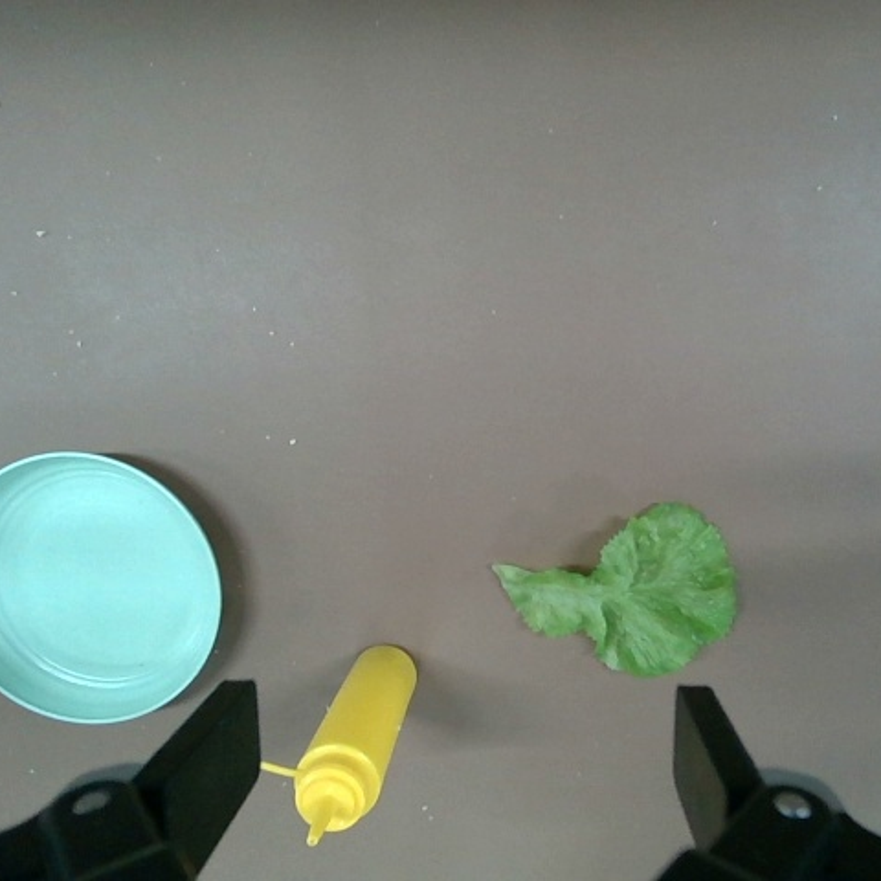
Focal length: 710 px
Query: Leave the leftmost of the two items and take the other. Which one gets taken, the yellow squeeze bottle located at (x=338, y=775) or the green lettuce leaf?
Result: The green lettuce leaf
Query: Which of right or left would make the claim 'the green lettuce leaf isn't on the gripper's ___' the truth, judging by the camera view?
Result: Left
Query: Moving your eyes downward from the top of the picture, which do you hit first: the yellow squeeze bottle located at (x=338, y=775) or the green lettuce leaf?
Result: The green lettuce leaf
